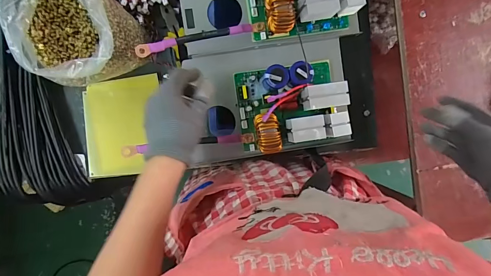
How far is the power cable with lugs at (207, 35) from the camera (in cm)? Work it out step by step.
Opposite edges: (135, 53), (263, 23)
Physical span ~ 19.3 cm
Span in pixels = sqrt((263 - 135)**2 + (53 - 23)**2) = 131 px
Focal length ~ 310 px
Distance = focal length * physical span / span in pixels = 310 * 19.3 / 131 = 45.7 cm
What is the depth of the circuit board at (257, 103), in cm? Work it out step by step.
Opposite edges: (235, 95), (330, 81)
Physical span ~ 14.0 cm
Span in pixels = sqrt((330 - 235)**2 + (95 - 81)**2) = 96 px
Distance = focal length * physical span / span in pixels = 310 * 14.0 / 96 = 45.2 cm
